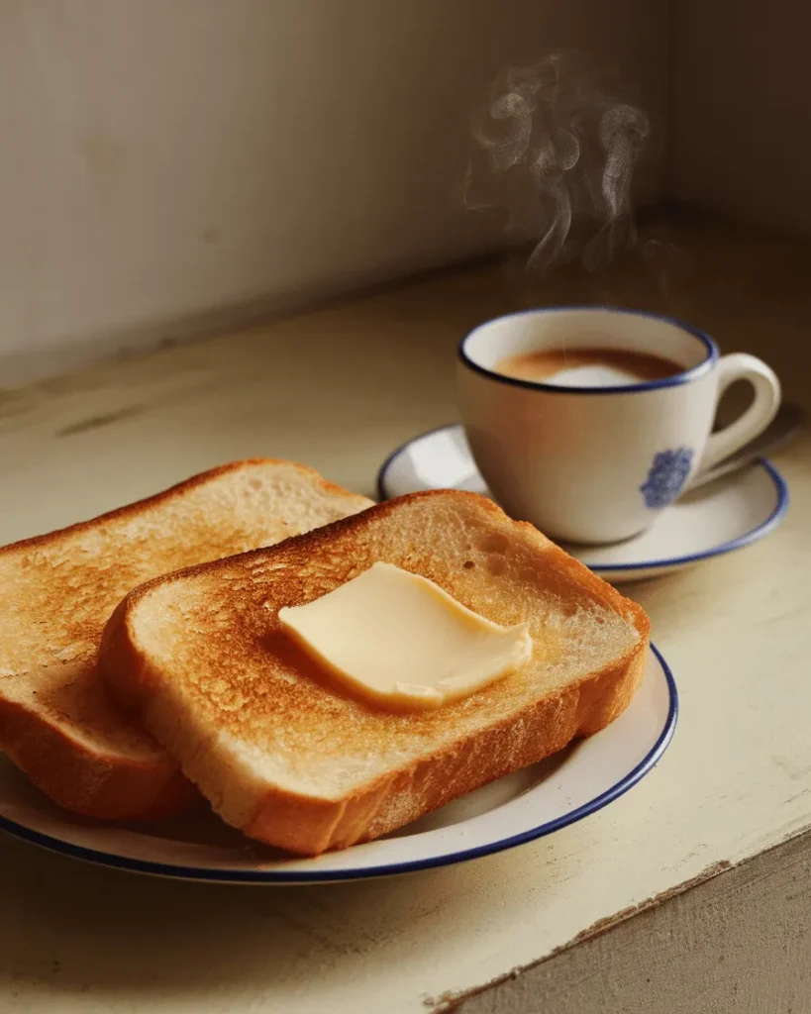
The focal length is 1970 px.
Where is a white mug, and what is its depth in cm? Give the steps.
Position in the image: (601, 428)
Opposite edges: (467, 431), (777, 404)
Apparent size = √((777 − 467)² + (431 − 404)²) = 311 px
Physical size ≈ 10.1 cm
Distance from the camera = focal length × physical size / apparent size = 1970 × 10.1 / 311 = 64.0 cm
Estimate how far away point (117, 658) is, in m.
0.499
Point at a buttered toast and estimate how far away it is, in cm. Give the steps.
Position in the image: (335, 734)
Opposite edges: (128, 706), (647, 629)
Apparent size = √((647 − 128)² + (706 − 629)²) = 525 px
Physical size ≈ 13.4 cm
Distance from the camera = focal length × physical size / apparent size = 1970 × 13.4 / 525 = 50.3 cm
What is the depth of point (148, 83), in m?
0.875
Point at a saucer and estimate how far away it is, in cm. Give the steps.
Position in the image: (639, 555)
Opposite edges: (380, 469), (775, 527)
Apparent size = √((775 − 380)² + (527 − 469)²) = 399 px
Physical size ≈ 13.5 cm
Distance from the camera = focal length × physical size / apparent size = 1970 × 13.5 / 399 = 66.7 cm
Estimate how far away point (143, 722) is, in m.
0.497
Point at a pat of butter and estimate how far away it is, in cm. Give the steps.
Position in the image: (404, 640)
Opposite edges: (279, 616), (526, 660)
Apparent size = √((526 − 279)² + (660 − 616)²) = 251 px
Physical size ≈ 6.4 cm
Distance from the camera = focal length × physical size / apparent size = 1970 × 6.4 / 251 = 50.2 cm
